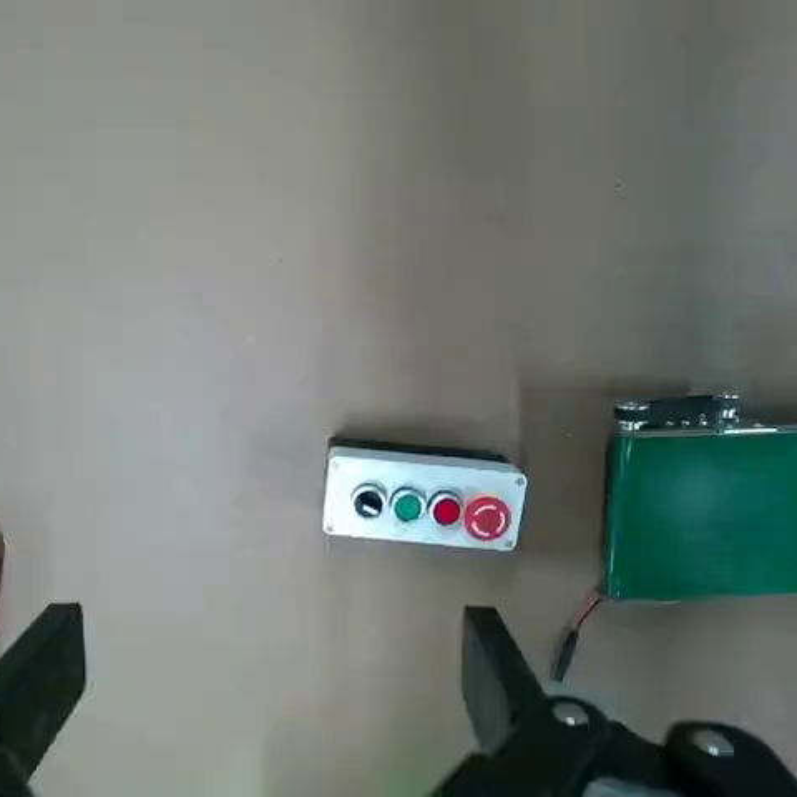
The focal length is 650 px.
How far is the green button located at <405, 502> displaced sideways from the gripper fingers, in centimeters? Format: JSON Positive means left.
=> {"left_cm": -8}
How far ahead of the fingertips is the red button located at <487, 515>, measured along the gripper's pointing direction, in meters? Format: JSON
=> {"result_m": 0.37}
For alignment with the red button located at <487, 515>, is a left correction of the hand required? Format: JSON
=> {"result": false}
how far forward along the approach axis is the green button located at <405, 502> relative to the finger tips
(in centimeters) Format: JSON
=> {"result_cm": 38}
